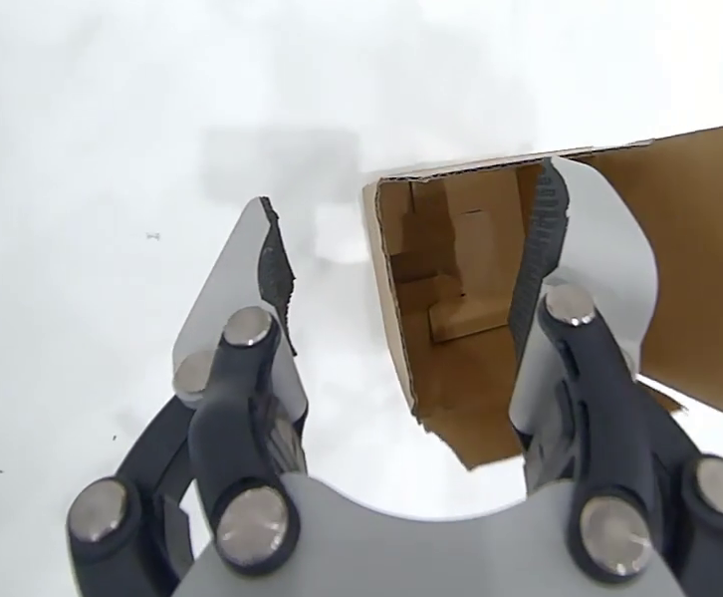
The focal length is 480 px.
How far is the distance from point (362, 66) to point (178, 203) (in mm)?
109

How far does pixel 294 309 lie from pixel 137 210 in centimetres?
8.4

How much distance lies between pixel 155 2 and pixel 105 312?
145mm

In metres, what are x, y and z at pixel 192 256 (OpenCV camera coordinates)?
(-0.079, -0.021, 0.239)

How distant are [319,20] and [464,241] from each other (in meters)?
0.131

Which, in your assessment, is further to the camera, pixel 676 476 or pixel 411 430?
pixel 411 430

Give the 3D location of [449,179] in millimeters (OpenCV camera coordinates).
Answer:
(42, -59, 229)

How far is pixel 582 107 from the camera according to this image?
0.229m

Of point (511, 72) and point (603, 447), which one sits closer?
point (603, 447)

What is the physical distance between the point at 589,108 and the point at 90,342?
0.272m

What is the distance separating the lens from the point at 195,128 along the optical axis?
228 millimetres

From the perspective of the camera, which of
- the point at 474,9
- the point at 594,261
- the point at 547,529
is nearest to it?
the point at 547,529

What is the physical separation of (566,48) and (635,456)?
233 millimetres

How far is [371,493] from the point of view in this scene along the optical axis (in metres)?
0.265

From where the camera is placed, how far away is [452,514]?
268 millimetres

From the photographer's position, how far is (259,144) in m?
0.230

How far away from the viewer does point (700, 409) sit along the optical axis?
26.2 cm

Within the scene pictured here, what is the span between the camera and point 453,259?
23.7cm

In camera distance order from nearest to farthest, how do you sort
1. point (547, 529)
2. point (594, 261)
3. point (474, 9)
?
point (547, 529) < point (594, 261) < point (474, 9)

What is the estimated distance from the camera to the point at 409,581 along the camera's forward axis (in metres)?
0.061

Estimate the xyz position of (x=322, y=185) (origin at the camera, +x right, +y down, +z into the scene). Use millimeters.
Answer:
(-20, -55, 235)

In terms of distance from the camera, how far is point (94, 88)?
0.734 ft
